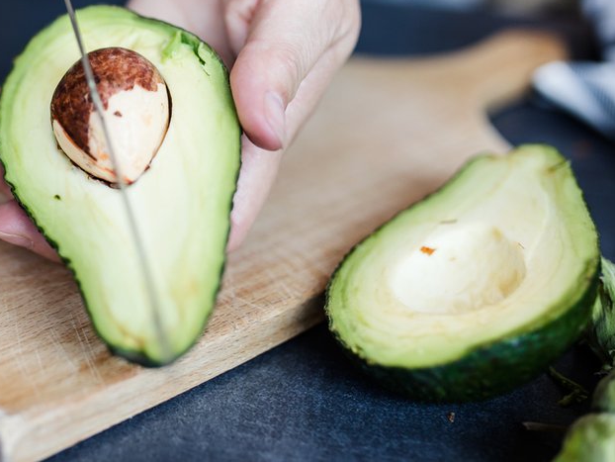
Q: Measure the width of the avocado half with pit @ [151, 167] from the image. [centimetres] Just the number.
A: 6.7
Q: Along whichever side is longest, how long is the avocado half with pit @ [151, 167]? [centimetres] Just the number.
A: 10.6
